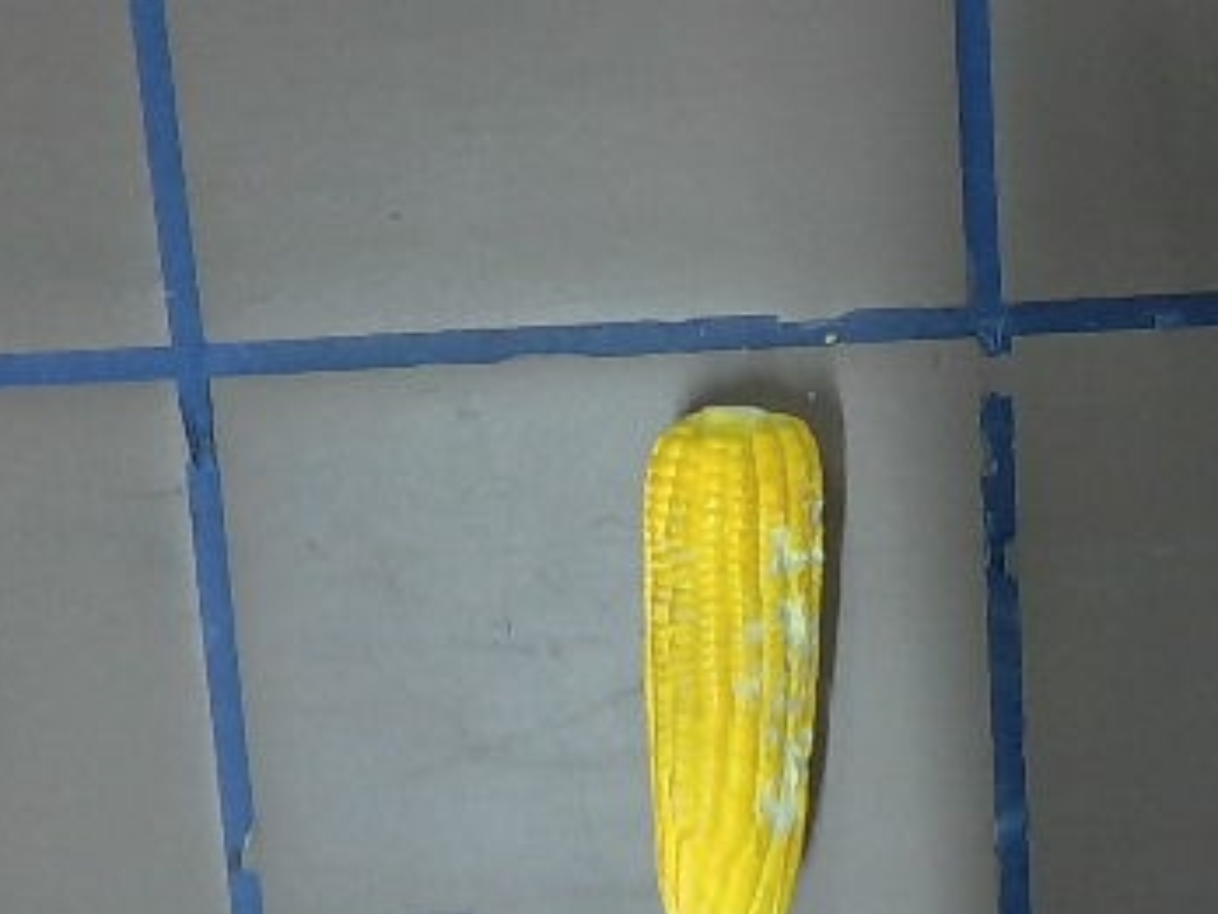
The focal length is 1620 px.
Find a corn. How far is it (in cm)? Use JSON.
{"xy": [736, 495], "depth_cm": 44.3}
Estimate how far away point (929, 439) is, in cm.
48.3
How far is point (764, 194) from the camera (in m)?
0.47
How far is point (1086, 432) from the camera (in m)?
0.48
